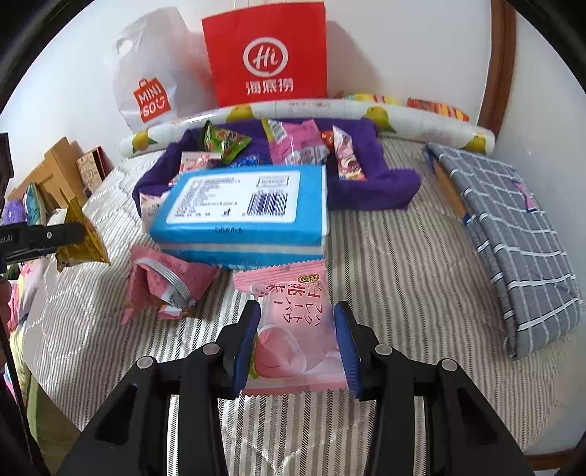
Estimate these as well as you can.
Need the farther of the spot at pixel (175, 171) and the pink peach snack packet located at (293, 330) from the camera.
The spot at pixel (175, 171)
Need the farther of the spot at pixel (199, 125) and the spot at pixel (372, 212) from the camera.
The spot at pixel (199, 125)
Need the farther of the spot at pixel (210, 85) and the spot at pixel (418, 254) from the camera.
The spot at pixel (210, 85)
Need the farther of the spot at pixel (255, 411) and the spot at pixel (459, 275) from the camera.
The spot at pixel (459, 275)
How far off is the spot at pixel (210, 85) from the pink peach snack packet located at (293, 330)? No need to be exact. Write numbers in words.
Twenty inches
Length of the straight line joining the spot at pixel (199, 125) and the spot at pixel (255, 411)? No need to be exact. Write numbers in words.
Eighteen inches
